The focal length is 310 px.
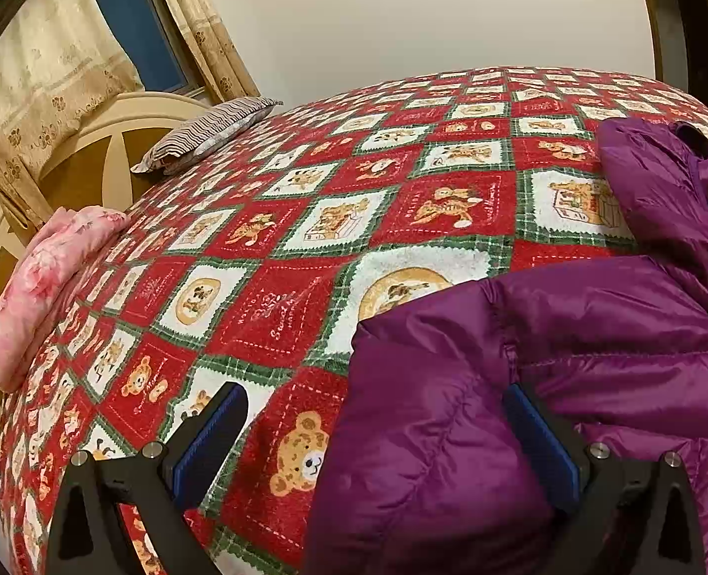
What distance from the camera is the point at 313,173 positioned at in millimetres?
354

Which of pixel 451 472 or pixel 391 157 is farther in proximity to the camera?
pixel 391 157

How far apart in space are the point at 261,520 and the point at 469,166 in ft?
0.923

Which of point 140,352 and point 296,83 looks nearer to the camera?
point 140,352

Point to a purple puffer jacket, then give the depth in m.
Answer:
(596, 331), 0.080 m

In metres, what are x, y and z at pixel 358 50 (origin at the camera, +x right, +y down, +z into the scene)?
(-0.004, -1.414, 1.426)

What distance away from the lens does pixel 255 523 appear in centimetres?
10.1

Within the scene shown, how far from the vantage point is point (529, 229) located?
0.506ft

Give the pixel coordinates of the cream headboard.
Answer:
(118, 161)

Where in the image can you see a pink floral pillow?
(49,281)

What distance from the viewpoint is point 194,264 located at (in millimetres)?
289

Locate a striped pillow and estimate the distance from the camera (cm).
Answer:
(208, 132), 93.7 cm

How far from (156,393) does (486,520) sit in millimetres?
223

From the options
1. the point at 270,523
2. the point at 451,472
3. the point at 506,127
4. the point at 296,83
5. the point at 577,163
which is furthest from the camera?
the point at 296,83

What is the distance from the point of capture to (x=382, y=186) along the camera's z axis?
0.262m

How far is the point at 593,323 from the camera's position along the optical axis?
81 mm

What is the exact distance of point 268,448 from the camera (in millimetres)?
125

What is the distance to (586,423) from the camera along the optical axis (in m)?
0.074

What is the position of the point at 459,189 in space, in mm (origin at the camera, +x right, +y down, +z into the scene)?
(78, -74, 211)

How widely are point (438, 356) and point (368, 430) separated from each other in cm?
3.5

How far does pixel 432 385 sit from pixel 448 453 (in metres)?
0.023
